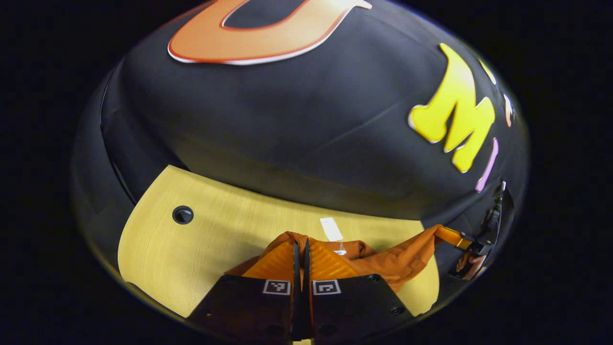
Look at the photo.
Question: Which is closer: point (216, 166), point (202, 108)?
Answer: That's point (202, 108).

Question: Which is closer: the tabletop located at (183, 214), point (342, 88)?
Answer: That's point (342, 88).

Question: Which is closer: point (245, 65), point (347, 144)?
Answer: That's point (245, 65).

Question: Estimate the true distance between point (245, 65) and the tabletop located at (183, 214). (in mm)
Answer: Roughly 335 mm in a straight line.

